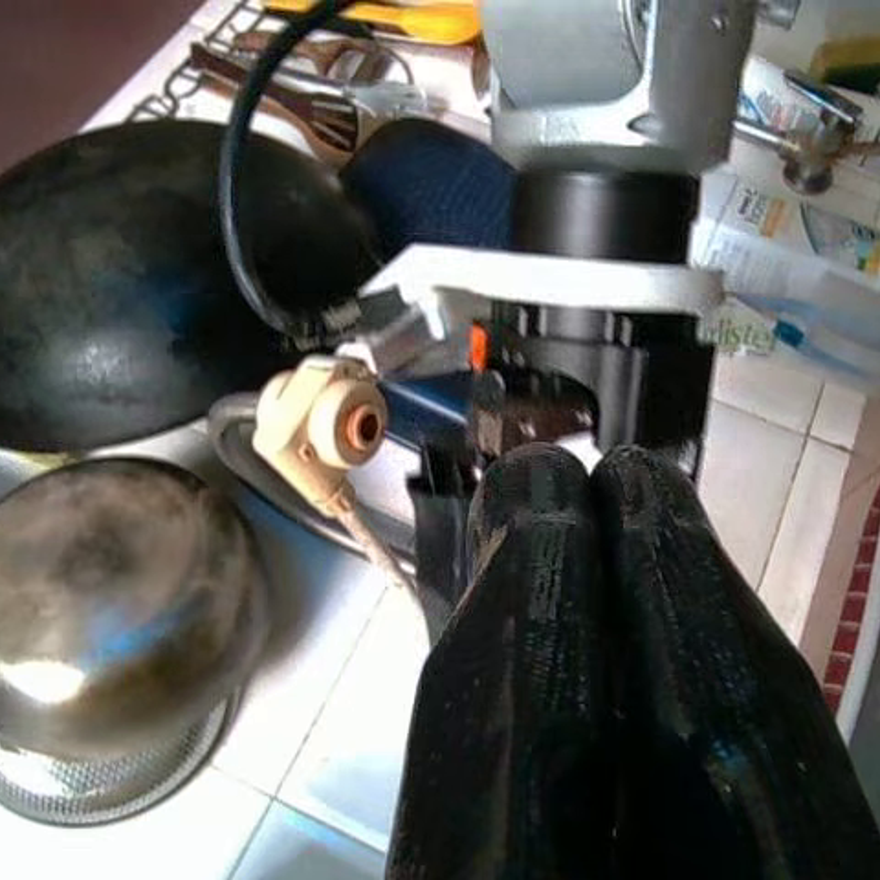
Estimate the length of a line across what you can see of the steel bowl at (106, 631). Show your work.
True span ~ 16.8 cm
Opposite edges: (106, 461), (106, 758)
Span in the image = 758 - 461 = 297 px
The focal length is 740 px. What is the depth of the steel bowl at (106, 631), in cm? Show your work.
Depth = focal length * true span / span in the image = 740 * 16.8 / 297 = 41.9 cm
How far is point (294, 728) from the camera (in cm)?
48.7
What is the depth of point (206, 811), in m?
0.47
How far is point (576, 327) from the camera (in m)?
0.19
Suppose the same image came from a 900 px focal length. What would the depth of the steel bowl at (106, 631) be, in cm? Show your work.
Depth = focal length * true span / span in the image = 900 * 16.8 / 297 = 50.9 cm
